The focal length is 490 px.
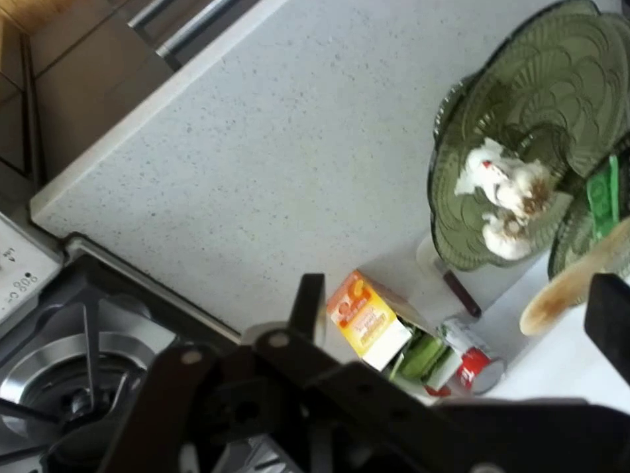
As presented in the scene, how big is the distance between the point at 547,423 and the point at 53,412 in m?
0.544

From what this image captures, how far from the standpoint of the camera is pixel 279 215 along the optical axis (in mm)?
568

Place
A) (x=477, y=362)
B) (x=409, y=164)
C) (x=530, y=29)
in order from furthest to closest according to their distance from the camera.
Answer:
(x=477, y=362) → (x=409, y=164) → (x=530, y=29)

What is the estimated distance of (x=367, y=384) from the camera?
0.093m

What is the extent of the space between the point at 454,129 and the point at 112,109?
392 millimetres

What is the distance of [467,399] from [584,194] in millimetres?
471

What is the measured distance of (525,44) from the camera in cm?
43.0

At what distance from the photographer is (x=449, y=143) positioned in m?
0.437

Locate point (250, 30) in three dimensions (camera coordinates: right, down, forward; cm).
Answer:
(-5.8, -19.1, 45.8)

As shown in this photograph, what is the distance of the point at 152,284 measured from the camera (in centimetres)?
51.6

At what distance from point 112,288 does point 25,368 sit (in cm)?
11.4

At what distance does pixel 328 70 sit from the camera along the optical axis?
0.509 meters

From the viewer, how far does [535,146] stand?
1.558 ft

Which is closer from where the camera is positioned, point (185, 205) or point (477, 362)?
point (185, 205)

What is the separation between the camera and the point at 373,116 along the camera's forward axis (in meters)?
0.561

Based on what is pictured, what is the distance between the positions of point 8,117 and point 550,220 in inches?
26.28

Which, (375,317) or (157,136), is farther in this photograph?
(375,317)

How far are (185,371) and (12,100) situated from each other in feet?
2.557

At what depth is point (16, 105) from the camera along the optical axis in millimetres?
725

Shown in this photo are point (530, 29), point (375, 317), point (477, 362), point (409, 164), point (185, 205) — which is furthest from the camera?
point (477, 362)

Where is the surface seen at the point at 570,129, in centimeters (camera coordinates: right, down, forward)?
(27.9, -11.8, 50.8)

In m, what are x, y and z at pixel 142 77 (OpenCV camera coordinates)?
(-0.202, -0.187, 0.597)

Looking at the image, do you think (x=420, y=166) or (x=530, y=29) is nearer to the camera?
(x=530, y=29)
